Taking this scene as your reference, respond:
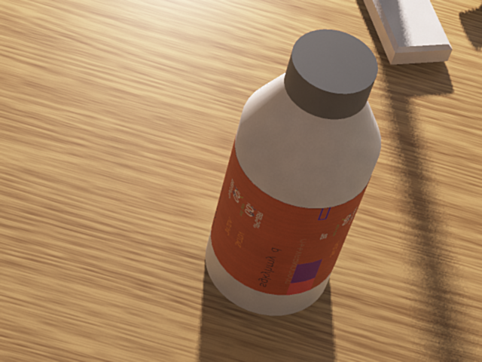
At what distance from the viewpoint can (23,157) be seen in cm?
52.6

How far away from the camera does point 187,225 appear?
0.519 m

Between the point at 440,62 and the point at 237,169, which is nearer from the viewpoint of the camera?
the point at 237,169

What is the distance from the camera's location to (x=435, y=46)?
1.958 feet

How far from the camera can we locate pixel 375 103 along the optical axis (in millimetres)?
582

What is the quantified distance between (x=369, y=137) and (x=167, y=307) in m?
0.112

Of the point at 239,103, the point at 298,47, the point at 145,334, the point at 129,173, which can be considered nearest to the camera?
the point at 298,47

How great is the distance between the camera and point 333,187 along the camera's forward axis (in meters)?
0.436

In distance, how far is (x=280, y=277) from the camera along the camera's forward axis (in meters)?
0.477

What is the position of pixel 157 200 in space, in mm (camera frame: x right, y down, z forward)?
(-35, 8, 524)

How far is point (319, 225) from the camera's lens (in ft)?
1.488

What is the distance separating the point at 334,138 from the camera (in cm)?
42.8

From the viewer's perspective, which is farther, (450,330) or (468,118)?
(468,118)

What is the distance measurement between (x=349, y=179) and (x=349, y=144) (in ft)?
0.044

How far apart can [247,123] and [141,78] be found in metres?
0.134

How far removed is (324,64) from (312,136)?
1.00 inches

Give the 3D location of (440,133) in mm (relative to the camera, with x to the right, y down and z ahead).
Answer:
(93, -22, 577)
